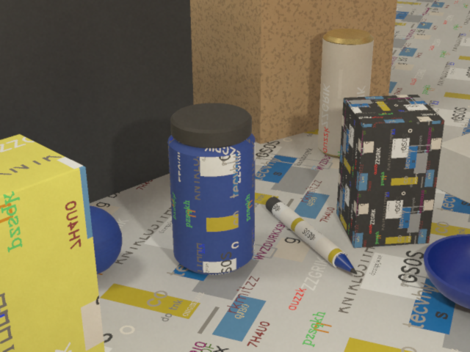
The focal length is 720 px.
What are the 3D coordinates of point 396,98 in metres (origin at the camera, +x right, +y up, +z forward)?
(0.140, 0.067, 0.625)

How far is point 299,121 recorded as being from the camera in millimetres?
855

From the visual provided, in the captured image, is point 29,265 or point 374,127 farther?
point 374,127

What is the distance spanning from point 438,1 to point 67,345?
1.328 m

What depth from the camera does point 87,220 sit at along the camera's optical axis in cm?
38.2

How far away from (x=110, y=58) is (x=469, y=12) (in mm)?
993

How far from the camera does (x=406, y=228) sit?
620 millimetres

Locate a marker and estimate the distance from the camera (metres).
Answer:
[310, 235], 0.619 metres

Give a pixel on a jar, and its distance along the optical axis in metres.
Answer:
(212, 187), 0.546 metres

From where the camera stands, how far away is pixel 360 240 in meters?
0.620

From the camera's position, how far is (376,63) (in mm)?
890

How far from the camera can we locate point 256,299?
55.6 centimetres

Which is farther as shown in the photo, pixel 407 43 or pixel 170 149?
pixel 407 43

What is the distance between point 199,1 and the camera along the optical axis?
2.863 ft

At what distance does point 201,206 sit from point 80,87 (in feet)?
0.604

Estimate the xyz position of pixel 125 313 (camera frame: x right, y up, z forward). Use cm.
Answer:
(-8.2, -10.3, 54.0)

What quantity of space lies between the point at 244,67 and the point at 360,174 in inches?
10.93

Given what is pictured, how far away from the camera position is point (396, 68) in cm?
109.7

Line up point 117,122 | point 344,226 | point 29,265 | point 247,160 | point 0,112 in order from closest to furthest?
1. point 29,265
2. point 247,160
3. point 0,112
4. point 344,226
5. point 117,122
